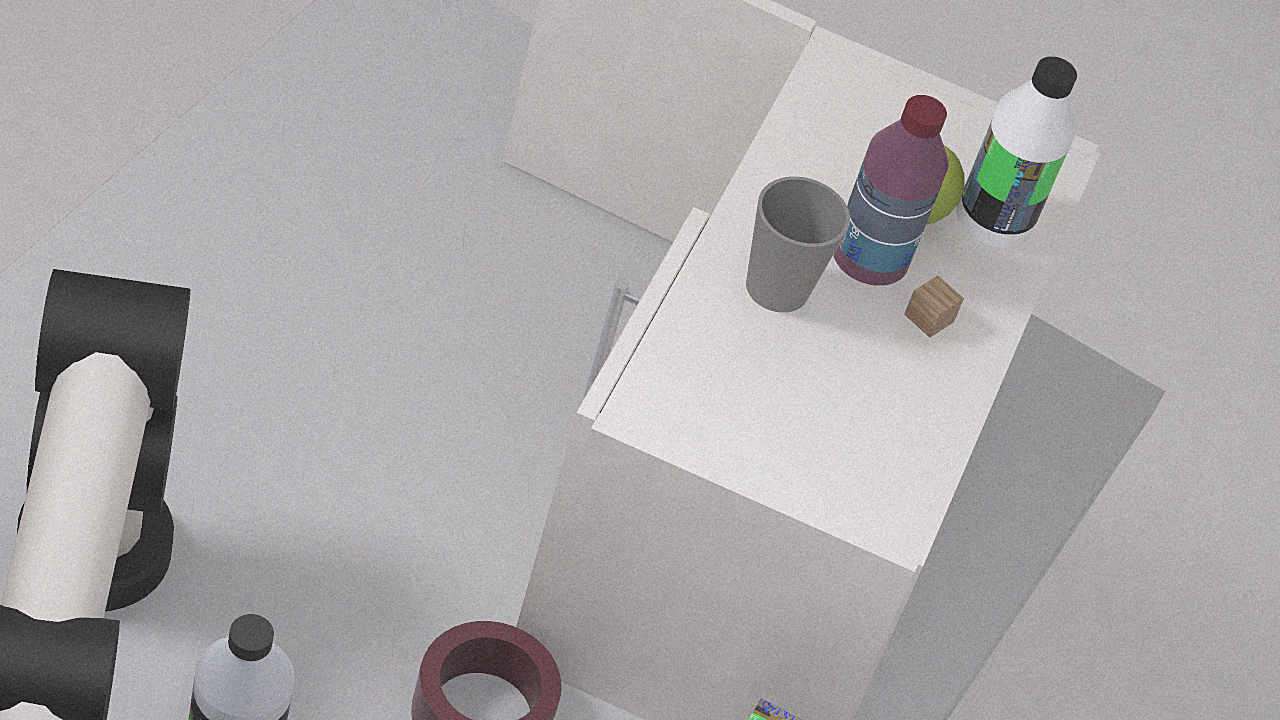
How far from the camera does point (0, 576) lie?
7.052 ft

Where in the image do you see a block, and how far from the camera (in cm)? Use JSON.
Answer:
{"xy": [933, 306], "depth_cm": 206.9}

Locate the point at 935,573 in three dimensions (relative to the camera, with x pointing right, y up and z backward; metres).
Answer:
(0.240, -0.173, -2.323)

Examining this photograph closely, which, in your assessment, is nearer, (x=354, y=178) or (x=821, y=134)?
(x=821, y=134)

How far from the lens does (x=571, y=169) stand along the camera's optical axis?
8.176ft

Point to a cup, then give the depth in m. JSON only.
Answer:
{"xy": [793, 241], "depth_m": 2.005}

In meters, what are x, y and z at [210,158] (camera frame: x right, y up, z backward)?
(-0.369, 0.173, -2.461)

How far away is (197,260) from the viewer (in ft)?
7.823

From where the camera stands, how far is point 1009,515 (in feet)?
7.801

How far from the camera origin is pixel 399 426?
2.314 m

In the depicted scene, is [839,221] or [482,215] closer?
[839,221]

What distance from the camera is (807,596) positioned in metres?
2.005

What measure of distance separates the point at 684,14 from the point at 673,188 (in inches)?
7.49

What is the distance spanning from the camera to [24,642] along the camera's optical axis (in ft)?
6.119

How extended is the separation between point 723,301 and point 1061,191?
31.3 centimetres

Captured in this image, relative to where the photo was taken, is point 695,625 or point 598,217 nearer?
point 695,625

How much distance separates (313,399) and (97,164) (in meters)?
1.242

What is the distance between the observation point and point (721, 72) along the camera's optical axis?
2343 mm

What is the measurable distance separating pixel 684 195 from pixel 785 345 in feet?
1.400
